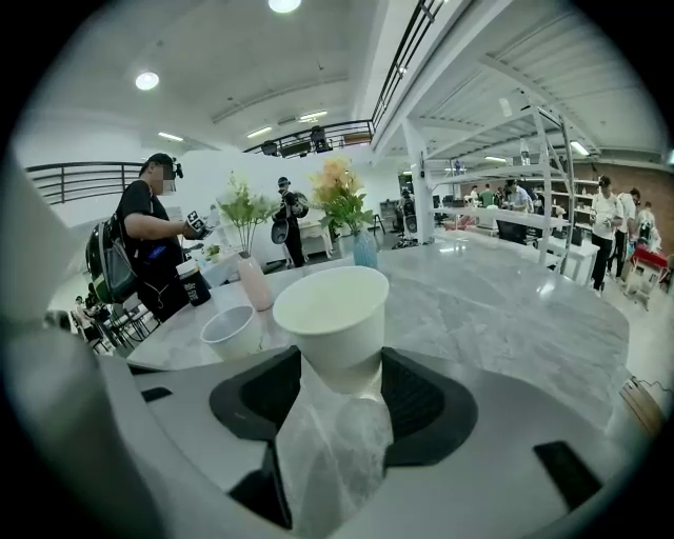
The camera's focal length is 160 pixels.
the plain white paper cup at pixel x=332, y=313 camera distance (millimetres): 75
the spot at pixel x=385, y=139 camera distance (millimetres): 3010
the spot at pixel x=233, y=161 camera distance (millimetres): 2779
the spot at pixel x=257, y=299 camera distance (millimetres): 343
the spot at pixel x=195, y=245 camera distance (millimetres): 2947
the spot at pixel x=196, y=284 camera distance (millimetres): 443
